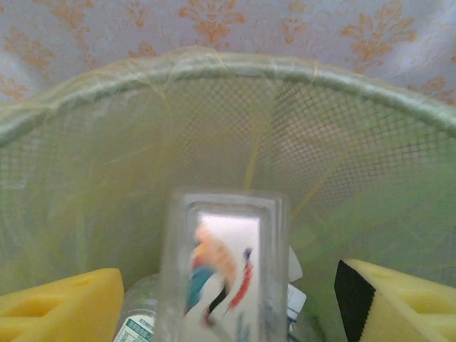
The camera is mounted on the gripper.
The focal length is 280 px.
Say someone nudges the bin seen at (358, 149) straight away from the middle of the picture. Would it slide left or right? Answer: right
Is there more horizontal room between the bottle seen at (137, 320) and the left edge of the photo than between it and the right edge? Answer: no
